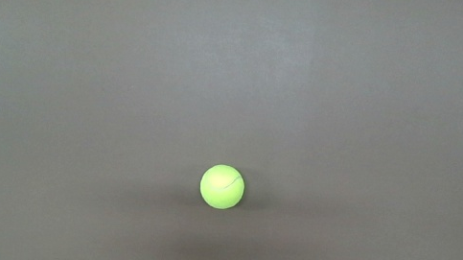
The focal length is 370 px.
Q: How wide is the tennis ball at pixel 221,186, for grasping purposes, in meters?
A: 0.06 meters
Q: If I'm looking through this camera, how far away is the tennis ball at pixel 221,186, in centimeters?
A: 53 centimeters
